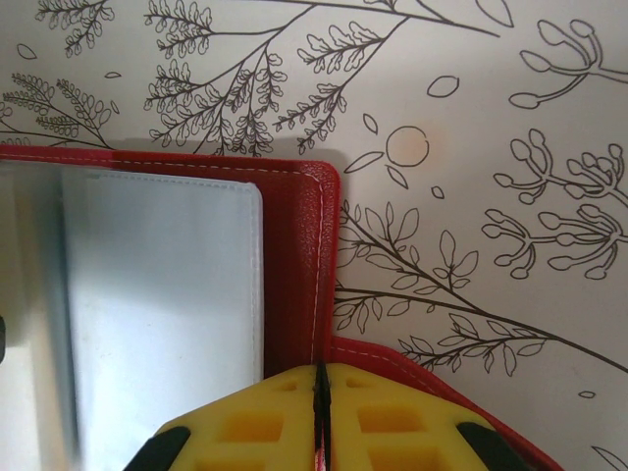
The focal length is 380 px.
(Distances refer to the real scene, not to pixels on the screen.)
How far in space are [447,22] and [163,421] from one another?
116 millimetres

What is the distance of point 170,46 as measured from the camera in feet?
0.306

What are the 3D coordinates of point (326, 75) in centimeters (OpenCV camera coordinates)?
(0.2, -3.5, 8.4)

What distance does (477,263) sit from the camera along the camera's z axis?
0.082m

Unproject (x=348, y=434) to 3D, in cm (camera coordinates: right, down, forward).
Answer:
(0.5, 3.2, 6.1)

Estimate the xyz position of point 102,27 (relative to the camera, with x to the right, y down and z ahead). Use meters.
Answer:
(-0.055, -0.053, 0.097)

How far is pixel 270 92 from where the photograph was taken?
0.290 ft

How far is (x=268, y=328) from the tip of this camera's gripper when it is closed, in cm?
1.8

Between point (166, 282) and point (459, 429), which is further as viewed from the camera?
point (166, 282)

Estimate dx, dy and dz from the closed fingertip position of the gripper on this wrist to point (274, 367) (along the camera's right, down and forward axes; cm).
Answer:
(-1.2, -0.3, 0.2)

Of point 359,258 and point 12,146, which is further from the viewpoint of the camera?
point 12,146

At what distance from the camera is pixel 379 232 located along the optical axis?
8.7 centimetres

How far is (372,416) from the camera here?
0.071 meters

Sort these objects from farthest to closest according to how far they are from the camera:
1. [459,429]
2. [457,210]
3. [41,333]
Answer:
[41,333] > [457,210] > [459,429]

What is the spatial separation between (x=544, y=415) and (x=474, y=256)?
1.52 inches

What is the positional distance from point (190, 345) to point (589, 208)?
92 mm

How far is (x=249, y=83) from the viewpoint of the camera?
89 mm

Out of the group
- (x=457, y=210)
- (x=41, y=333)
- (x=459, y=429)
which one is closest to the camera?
(x=459, y=429)

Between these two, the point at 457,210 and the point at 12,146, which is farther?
the point at 12,146

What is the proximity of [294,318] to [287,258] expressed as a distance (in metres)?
0.015

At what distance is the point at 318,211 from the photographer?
0.087 metres

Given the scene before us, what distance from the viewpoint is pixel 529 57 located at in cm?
7.4

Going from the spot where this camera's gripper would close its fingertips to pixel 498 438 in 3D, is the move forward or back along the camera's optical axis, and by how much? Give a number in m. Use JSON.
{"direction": "back", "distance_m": 0.035}

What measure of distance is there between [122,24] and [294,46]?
47mm

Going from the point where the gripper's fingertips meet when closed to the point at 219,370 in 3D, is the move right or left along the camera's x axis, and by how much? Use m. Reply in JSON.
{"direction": "left", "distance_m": 0.024}

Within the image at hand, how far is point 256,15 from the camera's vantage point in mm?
86
